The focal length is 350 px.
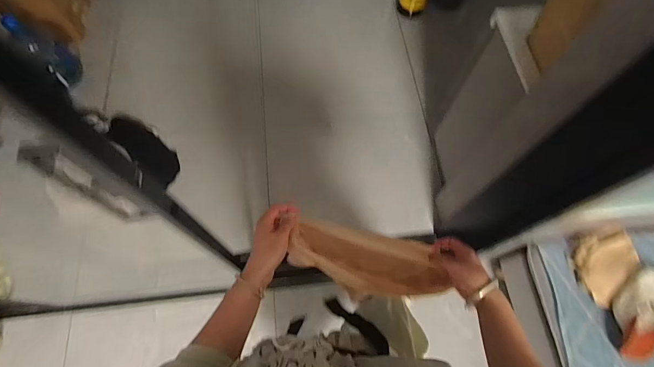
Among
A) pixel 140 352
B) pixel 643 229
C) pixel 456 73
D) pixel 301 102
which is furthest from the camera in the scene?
pixel 456 73

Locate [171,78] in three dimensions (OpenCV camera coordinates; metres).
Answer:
(-0.884, -0.597, 1.970)

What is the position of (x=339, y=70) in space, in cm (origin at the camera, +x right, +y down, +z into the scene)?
(6.6, -59.6, 185.0)

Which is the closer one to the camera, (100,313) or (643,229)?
(643,229)

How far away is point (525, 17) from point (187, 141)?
147.6cm

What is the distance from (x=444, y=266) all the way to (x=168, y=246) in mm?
1241

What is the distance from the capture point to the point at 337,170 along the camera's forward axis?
5.541 feet

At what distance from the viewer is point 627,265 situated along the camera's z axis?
3.418 feet

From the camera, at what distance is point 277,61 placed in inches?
74.19

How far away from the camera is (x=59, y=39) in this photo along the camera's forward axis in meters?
1.783

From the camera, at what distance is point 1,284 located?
1.433 meters

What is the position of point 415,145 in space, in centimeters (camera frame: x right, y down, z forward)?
(41.0, -17.5, 163.0)

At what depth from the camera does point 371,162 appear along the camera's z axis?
65.90 inches

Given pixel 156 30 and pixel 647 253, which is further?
pixel 156 30

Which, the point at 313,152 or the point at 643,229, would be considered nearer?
the point at 643,229

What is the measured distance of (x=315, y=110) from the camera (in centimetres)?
176.9

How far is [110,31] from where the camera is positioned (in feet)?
6.422

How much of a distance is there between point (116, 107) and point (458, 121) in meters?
1.748

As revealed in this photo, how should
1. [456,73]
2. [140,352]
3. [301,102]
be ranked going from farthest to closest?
[456,73], [301,102], [140,352]

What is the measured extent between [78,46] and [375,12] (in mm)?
1709

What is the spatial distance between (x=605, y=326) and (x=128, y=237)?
5.847ft

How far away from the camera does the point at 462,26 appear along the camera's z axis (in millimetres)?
1961

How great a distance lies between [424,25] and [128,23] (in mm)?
1683
